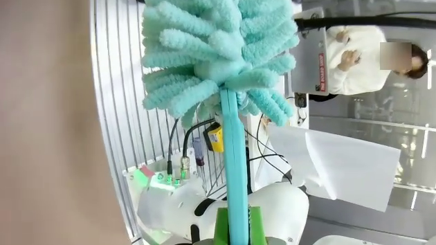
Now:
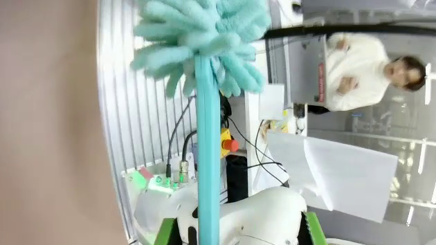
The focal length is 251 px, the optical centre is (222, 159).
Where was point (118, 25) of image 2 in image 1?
[112, 23]
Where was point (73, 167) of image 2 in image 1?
[73, 174]
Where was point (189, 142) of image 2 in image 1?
[189, 137]
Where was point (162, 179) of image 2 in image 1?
[163, 176]
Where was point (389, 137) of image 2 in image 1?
[392, 123]
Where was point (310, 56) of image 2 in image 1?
[310, 46]
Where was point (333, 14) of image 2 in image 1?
[332, 1]
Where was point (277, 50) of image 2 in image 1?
hidden
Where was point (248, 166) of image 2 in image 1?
[250, 158]
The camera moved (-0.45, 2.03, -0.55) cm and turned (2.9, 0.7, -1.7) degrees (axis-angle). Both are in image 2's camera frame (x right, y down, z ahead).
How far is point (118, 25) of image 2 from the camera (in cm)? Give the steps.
Same point in image 1: (112, 23)
Lens distortion: too large to triangulate
Estimated depth ≈ 50.3 cm
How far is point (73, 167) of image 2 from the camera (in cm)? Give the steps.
Same point in image 1: (73, 174)
Lens distortion: too large to triangulate
Estimated depth ≈ 34.7 cm
